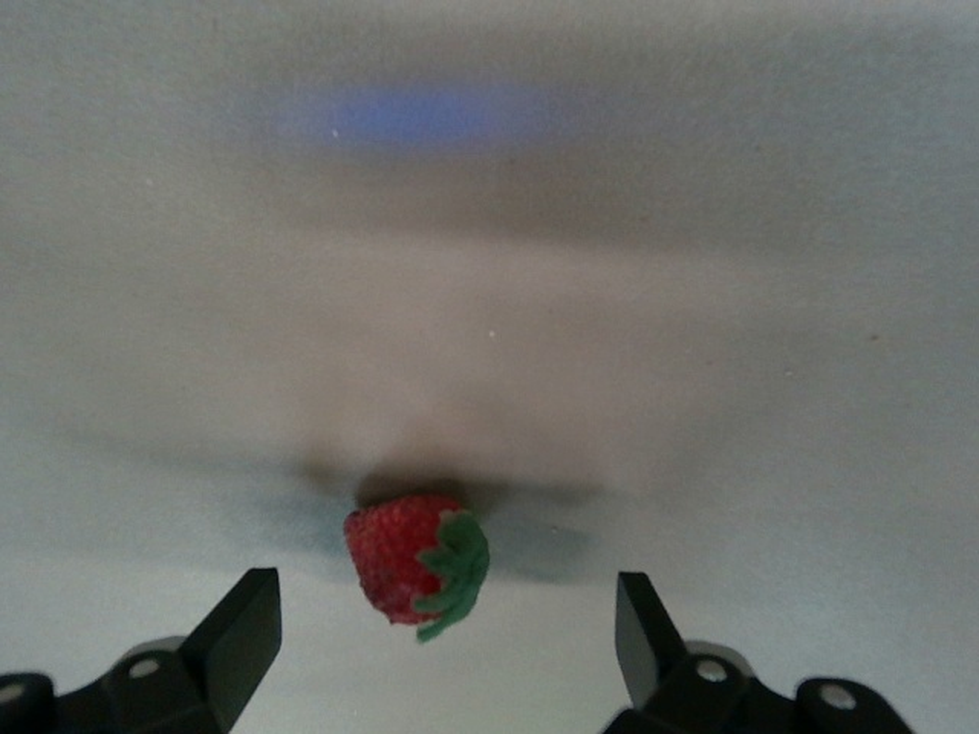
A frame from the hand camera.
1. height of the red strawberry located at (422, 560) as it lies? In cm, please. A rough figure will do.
3 cm
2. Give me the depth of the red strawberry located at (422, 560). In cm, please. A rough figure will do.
13 cm
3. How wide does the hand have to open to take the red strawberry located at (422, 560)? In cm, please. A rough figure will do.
3 cm
